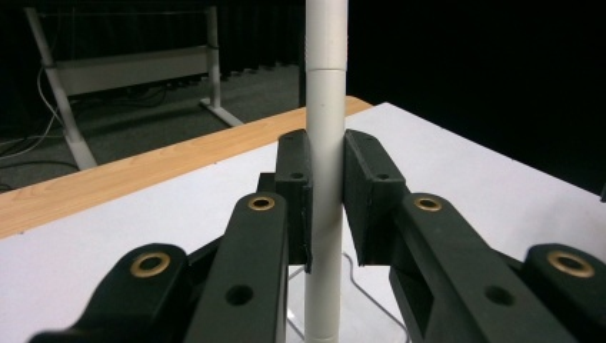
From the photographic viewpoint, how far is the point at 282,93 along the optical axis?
7.579 ft

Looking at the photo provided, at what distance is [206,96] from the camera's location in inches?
83.41

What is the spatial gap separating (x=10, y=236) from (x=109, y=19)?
162.9 cm

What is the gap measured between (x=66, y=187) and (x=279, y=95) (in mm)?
2024

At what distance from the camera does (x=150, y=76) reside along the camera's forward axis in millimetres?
1590

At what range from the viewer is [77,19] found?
4.655ft

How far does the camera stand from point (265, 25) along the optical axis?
2.492m

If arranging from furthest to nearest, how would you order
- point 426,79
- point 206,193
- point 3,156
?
1. point 3,156
2. point 426,79
3. point 206,193

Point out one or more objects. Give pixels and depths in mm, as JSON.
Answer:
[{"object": "white tube", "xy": [326, 172], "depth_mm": 102}]

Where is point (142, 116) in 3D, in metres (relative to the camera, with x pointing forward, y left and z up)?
(1.808, 0.942, 0.324)

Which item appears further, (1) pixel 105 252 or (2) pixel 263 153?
(2) pixel 263 153

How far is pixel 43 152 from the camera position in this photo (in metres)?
1.473

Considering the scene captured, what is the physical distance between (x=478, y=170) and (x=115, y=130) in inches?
68.50

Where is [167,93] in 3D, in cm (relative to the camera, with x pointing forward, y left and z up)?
(209.6, 91.7, 53.0)

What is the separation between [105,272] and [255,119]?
172.0 centimetres

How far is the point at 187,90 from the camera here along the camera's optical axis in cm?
216.0

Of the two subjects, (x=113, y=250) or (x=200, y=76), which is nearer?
(x=113, y=250)

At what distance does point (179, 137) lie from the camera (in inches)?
65.33
